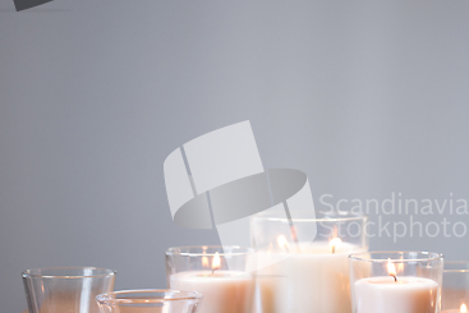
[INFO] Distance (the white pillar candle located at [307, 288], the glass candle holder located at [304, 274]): 0.5 in
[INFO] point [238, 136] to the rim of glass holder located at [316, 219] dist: 14.2 in
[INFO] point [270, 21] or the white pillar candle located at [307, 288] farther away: Point [270, 21]
